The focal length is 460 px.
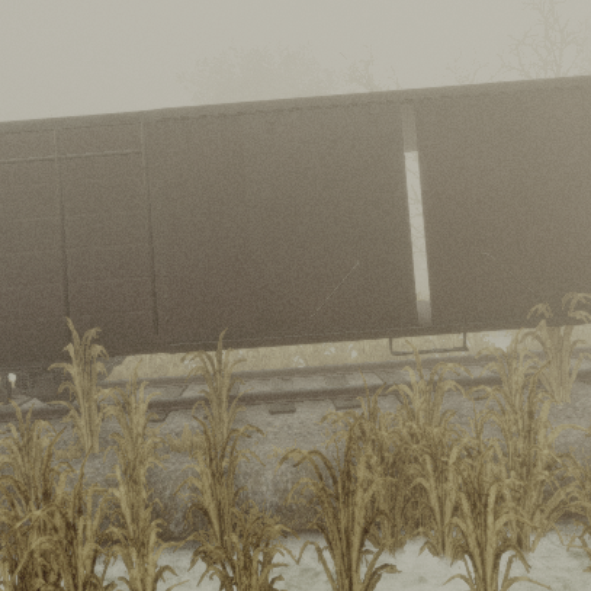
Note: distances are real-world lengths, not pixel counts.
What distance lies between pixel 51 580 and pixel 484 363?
7909 millimetres

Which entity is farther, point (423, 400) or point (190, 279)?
point (190, 279)

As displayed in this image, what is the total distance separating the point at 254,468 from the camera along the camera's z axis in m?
6.11

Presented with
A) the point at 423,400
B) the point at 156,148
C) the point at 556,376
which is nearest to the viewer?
the point at 423,400

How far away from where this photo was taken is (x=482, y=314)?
7.14 m

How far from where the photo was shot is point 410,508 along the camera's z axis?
5398mm

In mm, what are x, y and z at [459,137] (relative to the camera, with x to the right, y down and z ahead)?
(2458, -2414, 6910)

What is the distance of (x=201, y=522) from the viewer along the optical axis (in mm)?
5752

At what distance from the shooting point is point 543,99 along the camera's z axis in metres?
6.87

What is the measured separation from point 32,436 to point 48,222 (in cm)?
306

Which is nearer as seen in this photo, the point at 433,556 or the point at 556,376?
the point at 433,556

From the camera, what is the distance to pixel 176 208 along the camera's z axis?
270 inches

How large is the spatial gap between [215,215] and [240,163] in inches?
34.6

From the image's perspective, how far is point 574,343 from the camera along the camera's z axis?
715 centimetres

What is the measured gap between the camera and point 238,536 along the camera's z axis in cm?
562

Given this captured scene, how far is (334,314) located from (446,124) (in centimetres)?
332

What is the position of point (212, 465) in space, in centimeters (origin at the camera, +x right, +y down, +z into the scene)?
(-88, 173, 503)

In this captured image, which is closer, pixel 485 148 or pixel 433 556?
pixel 433 556

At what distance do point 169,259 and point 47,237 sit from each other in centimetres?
189

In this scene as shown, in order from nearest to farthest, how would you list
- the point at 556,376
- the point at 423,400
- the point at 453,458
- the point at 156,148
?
the point at 453,458 < the point at 423,400 < the point at 156,148 < the point at 556,376

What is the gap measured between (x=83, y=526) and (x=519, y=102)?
304 inches

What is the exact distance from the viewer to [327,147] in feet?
22.5

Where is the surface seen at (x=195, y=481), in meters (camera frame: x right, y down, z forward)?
(-1.03, 1.84, 4.87)
